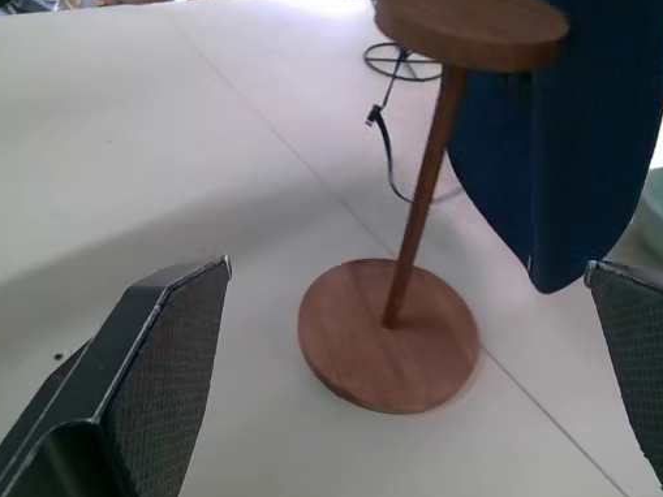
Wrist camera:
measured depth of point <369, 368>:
14 inches
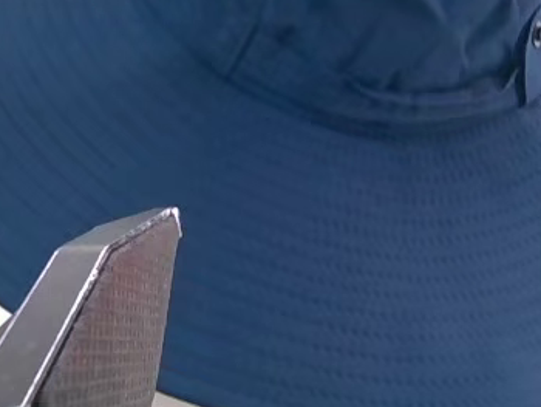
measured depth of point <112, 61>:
7 inches
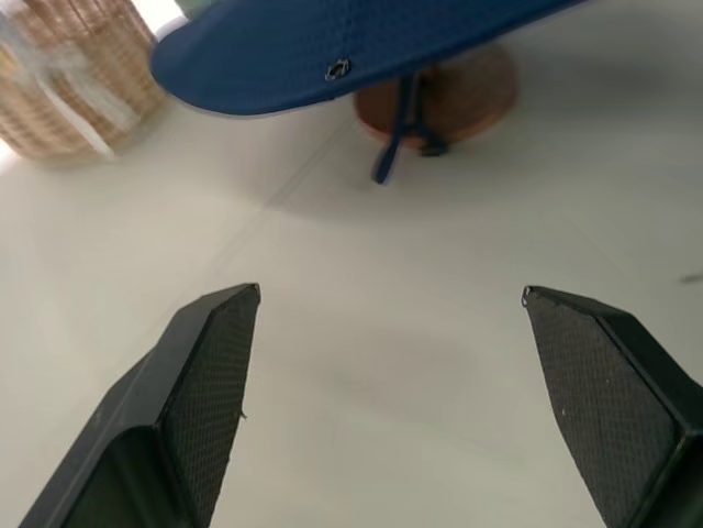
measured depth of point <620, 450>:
3 inches
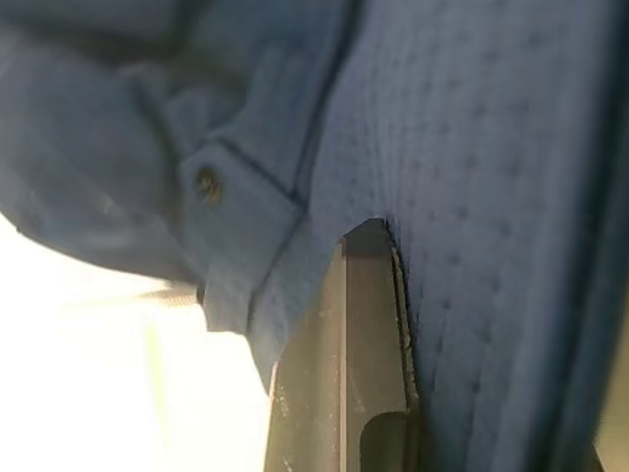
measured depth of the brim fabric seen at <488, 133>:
3 inches
